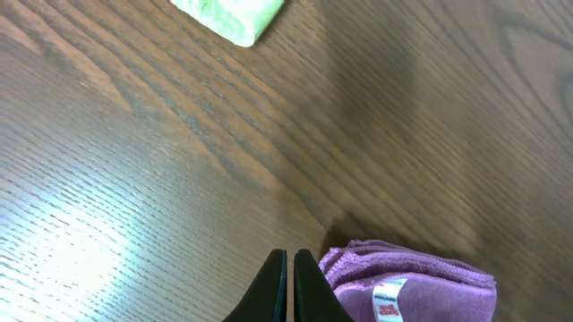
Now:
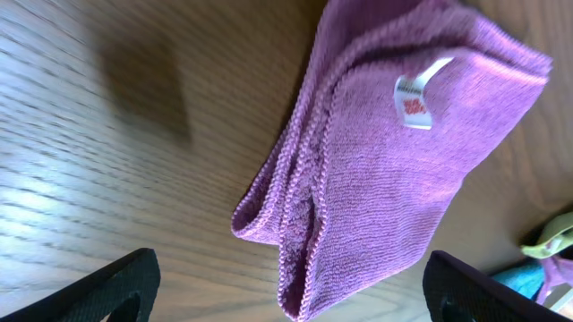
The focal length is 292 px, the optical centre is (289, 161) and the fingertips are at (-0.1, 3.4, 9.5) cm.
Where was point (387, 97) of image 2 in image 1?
[366, 302]
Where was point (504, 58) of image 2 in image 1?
[454, 277]
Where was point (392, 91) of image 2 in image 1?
[370, 298]
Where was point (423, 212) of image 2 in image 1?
out of view
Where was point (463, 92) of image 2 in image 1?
[432, 299]
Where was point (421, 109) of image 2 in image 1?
[394, 312]
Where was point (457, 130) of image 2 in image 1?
out of view
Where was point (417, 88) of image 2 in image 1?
[391, 297]
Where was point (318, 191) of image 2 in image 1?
out of view
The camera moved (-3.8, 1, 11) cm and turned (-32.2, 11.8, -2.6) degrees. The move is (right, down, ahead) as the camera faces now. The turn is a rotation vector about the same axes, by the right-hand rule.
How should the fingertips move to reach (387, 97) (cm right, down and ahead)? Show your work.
Match in image 1: (366, 302)
Lens distortion: small
Corrected for the turn = (366, 302) rotated by (32.2, -11.8, 2.6) degrees = (296, 128)
Parallax in x = 296 - 387 = -91 px
Pixels from centre = 296 - 289 = 7 px
Depth = (focal length × move right - pixels from centre × move ahead) / parallax = (292 × (-3.8) - 7 × 11) / (-91) = (-1109.6 - 77) / (-91) = -1186.6 / (-91) = 13.0 cm
Right of the camera = (x - centre x) × depth / focal length = (387 - 289) × 13.0 / 292 = 4.4 cm
Down from the camera = (y - centre y) × depth / focal length = (97 - 161) × 13.0 / 292 = -2.8 cm
Offset = (right, down, depth) - fingertips = (4.4, -2.8, 13.0) - (-0.1, 3.4, 9.5) = (4.5, -6.2, 3.5) cm
Between the fingers? no
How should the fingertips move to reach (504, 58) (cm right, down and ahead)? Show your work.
Match in image 1: (454, 277)
Lens distortion: small
Corrected for the turn = (454, 277) rotated by (32.2, -11.8, 2.6) degrees = (373, 109)
Parallax in x = 373 - 504 = -131 px
Pixels from centre = 373 - 289 = 84 px
Depth = (focal length × move right - pixels from centre × move ahead) / parallax = (292 × (-3.8) - 84 × 11) / (-131) = (-1109.6 - 924) / (-131) = -2033.6 / (-131) = 15.5 cm
Right of the camera ≈ 11.6 cm
Down from the camera ≈ -5.6 cm
Offset = (right, down, depth) - fingertips = (11.6, -5.6, 15.5) - (-0.1, 3.4, 9.5) = (11.7, -9.0, 6.0) cm
Between the fingers? no
